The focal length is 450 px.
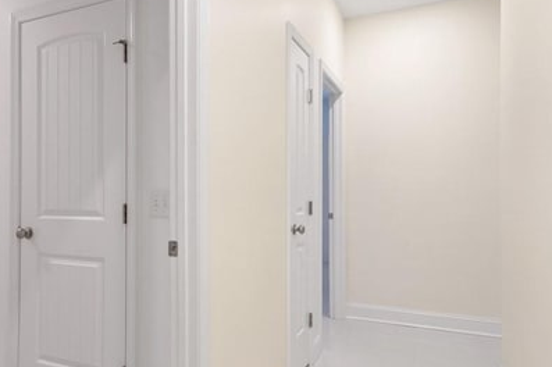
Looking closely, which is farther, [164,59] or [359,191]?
[359,191]

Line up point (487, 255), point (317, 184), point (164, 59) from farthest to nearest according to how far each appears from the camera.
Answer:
point (487, 255), point (317, 184), point (164, 59)

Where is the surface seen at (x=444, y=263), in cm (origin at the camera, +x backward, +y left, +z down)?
(-393, -139, 67)

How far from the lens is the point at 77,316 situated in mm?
2032

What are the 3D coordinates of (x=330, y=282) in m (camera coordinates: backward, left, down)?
(-4.23, -0.49, 0.93)

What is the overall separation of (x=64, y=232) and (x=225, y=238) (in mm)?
880

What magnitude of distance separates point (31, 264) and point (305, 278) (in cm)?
164

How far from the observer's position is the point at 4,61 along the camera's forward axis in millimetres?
2189

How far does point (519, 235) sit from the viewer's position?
7.28 ft

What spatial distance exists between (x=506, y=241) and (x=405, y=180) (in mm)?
1572

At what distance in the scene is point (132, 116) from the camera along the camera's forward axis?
1899 millimetres

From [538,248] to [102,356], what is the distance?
6.26 feet

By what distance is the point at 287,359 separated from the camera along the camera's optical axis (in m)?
2.47

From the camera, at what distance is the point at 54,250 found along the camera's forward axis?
6.83 ft

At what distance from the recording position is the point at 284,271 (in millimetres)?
2462

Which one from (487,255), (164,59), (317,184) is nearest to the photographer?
(164,59)

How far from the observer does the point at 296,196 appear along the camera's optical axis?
2724 millimetres

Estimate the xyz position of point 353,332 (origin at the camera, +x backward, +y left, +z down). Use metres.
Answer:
(-3.70, -0.61, 1.21)

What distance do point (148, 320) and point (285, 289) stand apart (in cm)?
84

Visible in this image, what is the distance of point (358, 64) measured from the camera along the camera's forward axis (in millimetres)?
4226

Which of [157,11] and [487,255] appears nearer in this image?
[157,11]

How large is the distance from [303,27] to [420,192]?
1.87 metres

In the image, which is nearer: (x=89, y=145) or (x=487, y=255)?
(x=89, y=145)
